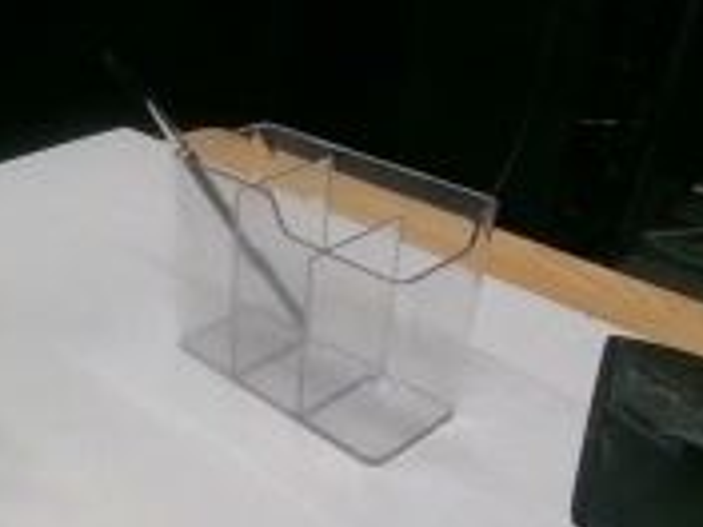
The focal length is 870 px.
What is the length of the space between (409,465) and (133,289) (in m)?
0.191

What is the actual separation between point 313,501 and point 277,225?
0.357ft

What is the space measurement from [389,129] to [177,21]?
418mm

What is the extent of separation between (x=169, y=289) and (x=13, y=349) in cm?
9.8

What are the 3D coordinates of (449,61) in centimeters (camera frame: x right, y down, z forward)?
(14.7, -32.5, 151.7)

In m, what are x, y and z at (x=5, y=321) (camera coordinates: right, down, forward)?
(-0.179, 0.029, 0.428)

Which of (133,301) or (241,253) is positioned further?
(133,301)

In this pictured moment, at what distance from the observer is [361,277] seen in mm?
328

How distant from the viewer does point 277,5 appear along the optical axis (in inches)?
60.88

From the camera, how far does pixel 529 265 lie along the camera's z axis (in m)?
0.577

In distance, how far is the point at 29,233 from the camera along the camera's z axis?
1.699ft

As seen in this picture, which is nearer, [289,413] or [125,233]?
[289,413]

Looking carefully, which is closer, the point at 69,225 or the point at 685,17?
the point at 69,225

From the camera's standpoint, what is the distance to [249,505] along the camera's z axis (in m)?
0.331

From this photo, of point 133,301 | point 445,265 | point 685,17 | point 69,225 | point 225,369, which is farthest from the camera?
point 685,17

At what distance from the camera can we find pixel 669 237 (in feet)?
6.963

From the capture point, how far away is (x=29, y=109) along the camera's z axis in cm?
120.8

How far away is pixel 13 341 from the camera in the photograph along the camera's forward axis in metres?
0.414

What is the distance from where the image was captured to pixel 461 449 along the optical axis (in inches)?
14.78

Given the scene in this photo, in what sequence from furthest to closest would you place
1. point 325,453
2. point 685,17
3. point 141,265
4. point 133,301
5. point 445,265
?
point 685,17
point 141,265
point 133,301
point 325,453
point 445,265

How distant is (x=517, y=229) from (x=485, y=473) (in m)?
1.383

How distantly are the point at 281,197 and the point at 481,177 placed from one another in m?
1.246

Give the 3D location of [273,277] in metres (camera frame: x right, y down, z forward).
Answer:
(-0.033, 0.006, 0.359)
